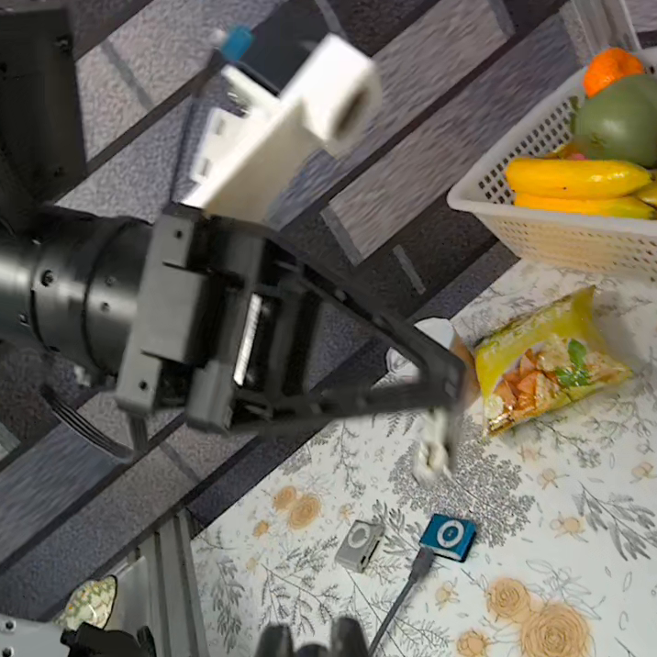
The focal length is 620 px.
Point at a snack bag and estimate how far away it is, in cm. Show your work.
Location: (549, 361)
Edge pixels: (521, 317), (562, 409)
Size in pixels = √((562 − 521)² + (409 − 317)²) = 101 px
Real size ≈ 8.8 cm
Depth = focal length × real size ÷ size in pixels = 620 × 8.8 ÷ 101 = 54.0 cm
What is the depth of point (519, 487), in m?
0.498
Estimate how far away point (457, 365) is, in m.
0.206
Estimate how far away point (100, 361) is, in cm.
23.6
